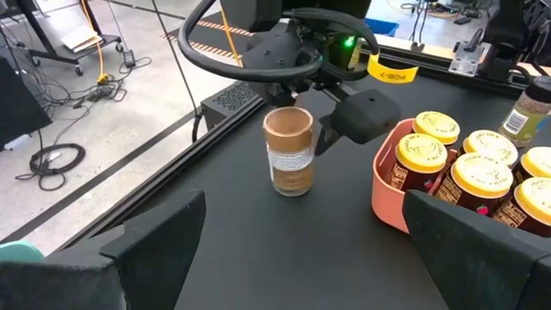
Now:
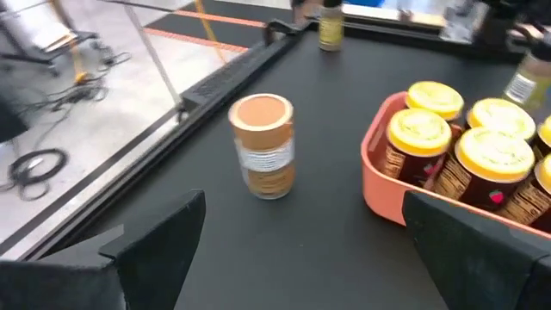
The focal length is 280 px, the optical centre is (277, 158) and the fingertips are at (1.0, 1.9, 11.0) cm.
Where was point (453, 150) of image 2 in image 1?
[449, 170]
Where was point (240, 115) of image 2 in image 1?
[269, 123]
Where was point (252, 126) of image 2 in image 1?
[279, 132]
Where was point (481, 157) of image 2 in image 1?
[471, 177]
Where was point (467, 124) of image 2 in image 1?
[463, 149]
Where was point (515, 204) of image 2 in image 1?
[498, 218]
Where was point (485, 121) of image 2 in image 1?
[477, 148]
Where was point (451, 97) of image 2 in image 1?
[450, 126]
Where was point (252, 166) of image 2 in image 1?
[277, 166]
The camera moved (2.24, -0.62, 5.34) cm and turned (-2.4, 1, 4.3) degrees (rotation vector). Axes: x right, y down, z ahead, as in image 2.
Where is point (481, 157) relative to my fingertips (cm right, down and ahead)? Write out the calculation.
In image 1: (471, 177)
Lens distortion: small
Corrected for the turn = (471, 177) rotated by (2.4, -1, -4.3) degrees = (464, 151)
Shift in x = 464 - 481 = -17 px
Pixels from centre = 464 - 277 = 187 px
Depth = (focal length × move right - pixels from centre × move ahead) / shift = (280 × 2.24 - 187 × 5.34) / (-17) = (627.2 - 998.58) / (-17) = -371.38 / (-17) = 21.8 cm
Right of the camera ≈ 16.1 cm
Down from the camera ≈ -0.1 cm
Offset = (right, down, depth) - fingertips = (16.1, -0.1, 21.8) - (1.0, 1.9, 11.0) = (15.1, -2.0, 10.8) cm
If I closed now, would that point be between the fingertips? no
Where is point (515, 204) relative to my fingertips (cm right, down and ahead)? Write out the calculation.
In image 1: (498, 218)
Lens distortion: small
Corrected for the turn = (498, 218) rotated by (2.4, -1, -4.3) degrees = (492, 189)
Shift in x = 492 - 515 = -23 px
Pixels from centre = 492 - 277 = 215 px
Depth = (focal length × move right - pixels from centre × move ahead) / shift = (280 × 2.24 - 215 × 5.34) / (-23) = (627.2 - 1148.1) / (-23) = -520.9 / (-23) = 22.6 cm
Right of the camera ≈ 19.4 cm
Down from the camera ≈ 3.8 cm
Offset = (right, down, depth) - fingertips = (19.4, 3.8, 22.6) - (1.0, 1.9, 11.0) = (18.4, 1.9, 11.6) cm
If I closed now, would that point be between the fingertips? no
